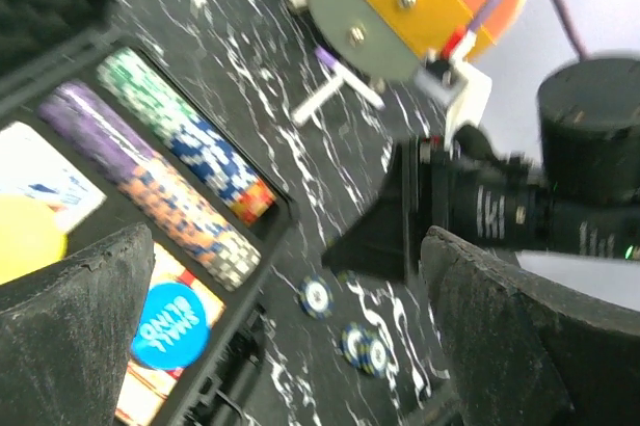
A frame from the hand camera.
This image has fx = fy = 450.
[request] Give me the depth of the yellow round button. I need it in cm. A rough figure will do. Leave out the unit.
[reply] 22
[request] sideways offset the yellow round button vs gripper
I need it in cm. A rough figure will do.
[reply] left by 14
